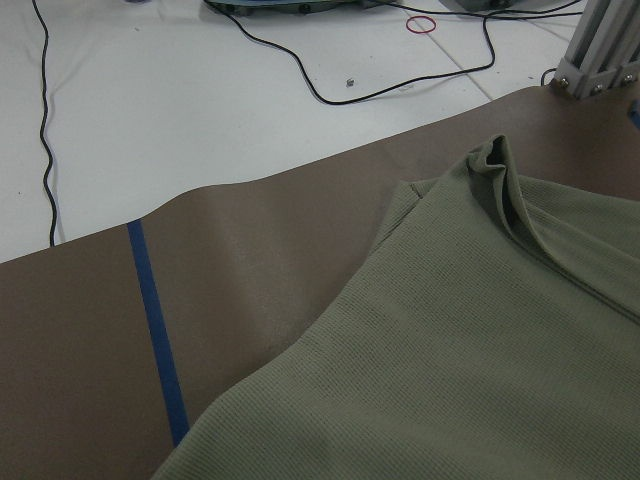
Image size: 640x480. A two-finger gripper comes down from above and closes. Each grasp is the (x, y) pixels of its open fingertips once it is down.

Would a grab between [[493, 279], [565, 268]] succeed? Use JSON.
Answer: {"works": false, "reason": "misses"}

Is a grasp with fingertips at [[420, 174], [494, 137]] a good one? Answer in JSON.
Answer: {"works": false, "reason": "slips"}

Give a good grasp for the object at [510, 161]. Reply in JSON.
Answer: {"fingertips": [[459, 188], [524, 179]]}

